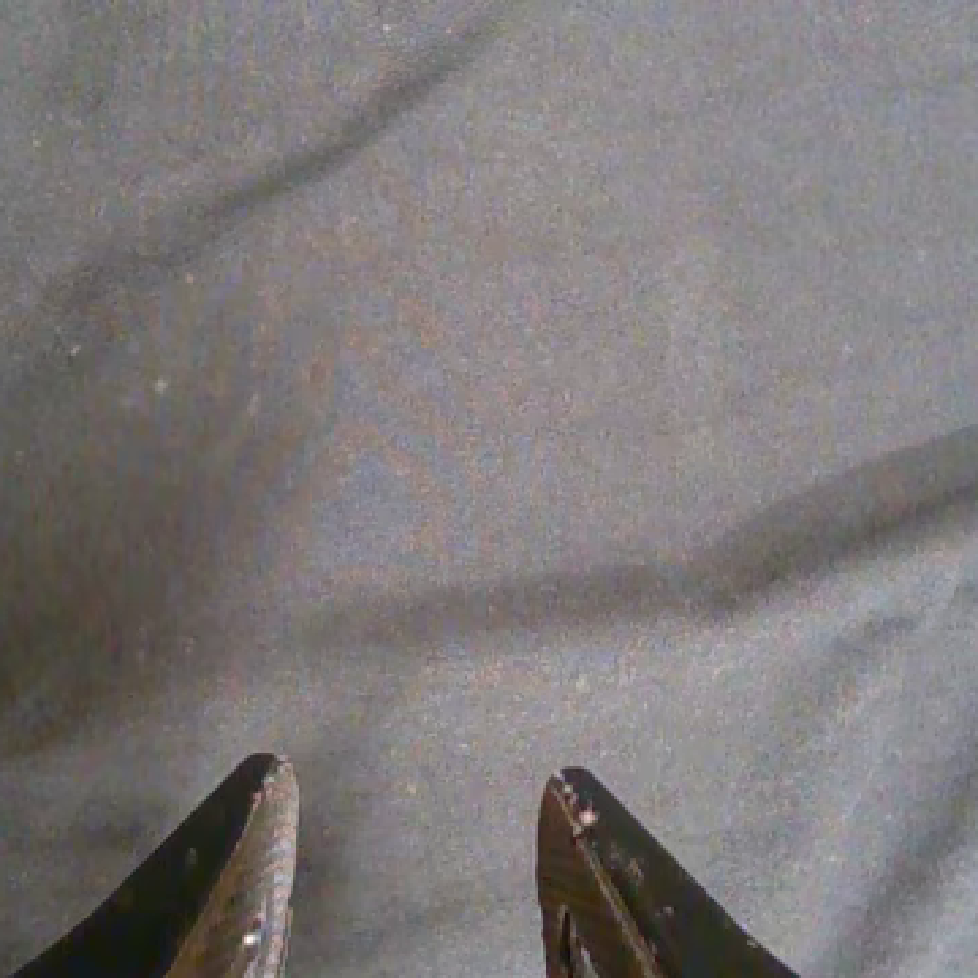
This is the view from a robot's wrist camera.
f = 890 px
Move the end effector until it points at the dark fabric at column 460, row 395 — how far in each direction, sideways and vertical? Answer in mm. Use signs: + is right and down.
(7, -15)

